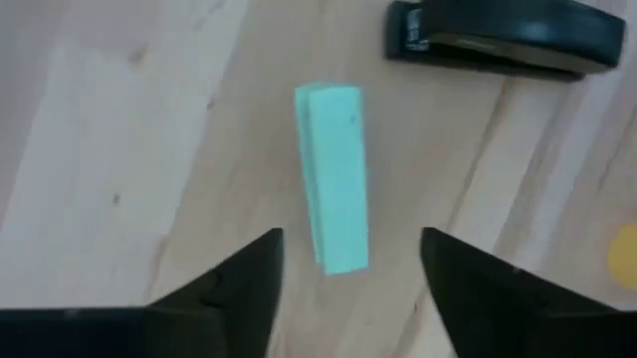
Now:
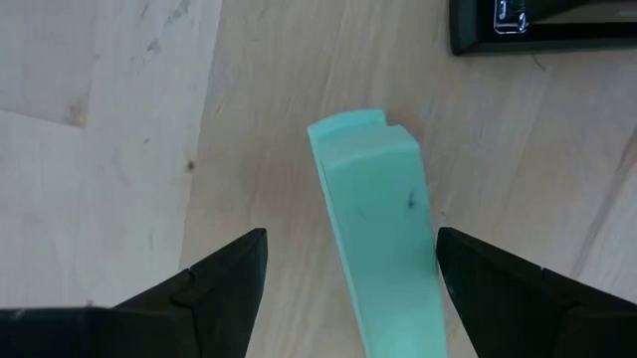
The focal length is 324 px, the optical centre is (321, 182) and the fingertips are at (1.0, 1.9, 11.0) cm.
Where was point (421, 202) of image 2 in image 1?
[358, 120]
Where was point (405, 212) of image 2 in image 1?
[349, 124]
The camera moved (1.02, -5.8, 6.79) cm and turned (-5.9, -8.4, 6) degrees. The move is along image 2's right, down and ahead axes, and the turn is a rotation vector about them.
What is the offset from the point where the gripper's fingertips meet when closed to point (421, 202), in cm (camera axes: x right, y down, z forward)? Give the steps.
Match in image 1: (358, 120)
Lens distortion: small
With the camera's turn undone = (358, 120) rotated by (5.9, 8.4, -6) degrees = (400, 76)
Parallax in y = 76 - 202 = -126 px
Pixels from centre = 76 - 182 = -106 px
Depth = (focal length * move down - pixels from centre * move ahead) / parallax = (324 * (-5.8) - (-106) * 6.79) / (-126) = (-1879.2 - (-719.74)) / (-126) = -1159.46 / (-126) = 9.2 cm
Right of the camera = (x - centre x) * depth / focal length = (421 - 321) * 9.2 / 324 = 2.8 cm
Down from the camera = (y - centre y) * depth / focal length = (202 - 182) * 9.2 / 324 = 0.6 cm
From the fingertips = (right, down, depth) - fingertips = (2.8, 0.6, 9.2) - (1.0, 1.9, 11.0) = (1.8, -1.3, -1.8) cm
Between the fingers? no
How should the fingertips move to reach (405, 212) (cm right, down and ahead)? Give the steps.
Match in image 1: (349, 124)
Lens distortion: small
With the camera's turn undone = (349, 124) rotated by (5.9, 8.4, -6) degrees = (391, 82)
Parallax in y = 82 - 212 = -130 px
Pixels from centre = 82 - 182 = -100 px
Depth = (focal length * move down - pixels from centre * move ahead) / parallax = (324 * (-5.8) - (-100) * 6.79) / (-130) = (-1879.2 - (-679)) / (-130) = -1200.2 / (-130) = 9.2 cm
Right of the camera = (x - centre x) * depth / focal length = (405 - 321) * 9.2 / 324 = 2.4 cm
Down from the camera = (y - centre y) * depth / focal length = (212 - 182) * 9.2 / 324 = 0.9 cm
From the fingertips = (right, down, depth) - fingertips = (2.4, 0.9, 9.2) - (1.0, 1.9, 11.0) = (1.4, -1.0, -1.8) cm
Between the fingers? maybe
